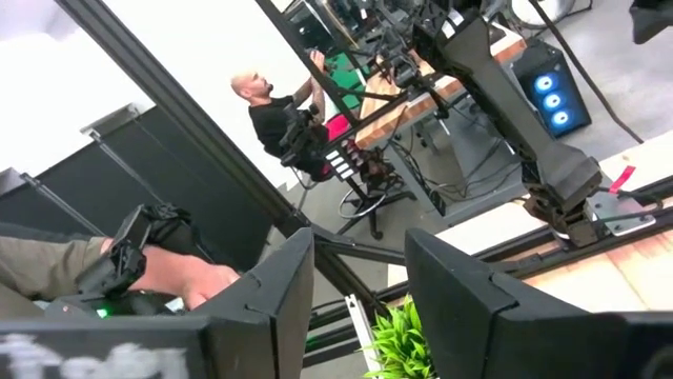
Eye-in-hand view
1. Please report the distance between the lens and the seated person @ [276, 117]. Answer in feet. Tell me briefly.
5.9 feet from the camera.
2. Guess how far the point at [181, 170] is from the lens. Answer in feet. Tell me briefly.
About 10.2 feet from the camera.
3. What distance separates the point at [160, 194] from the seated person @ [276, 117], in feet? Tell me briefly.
Straight line: 5.1 feet.
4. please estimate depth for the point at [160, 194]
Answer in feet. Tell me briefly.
Roughly 9.1 feet from the viewpoint.
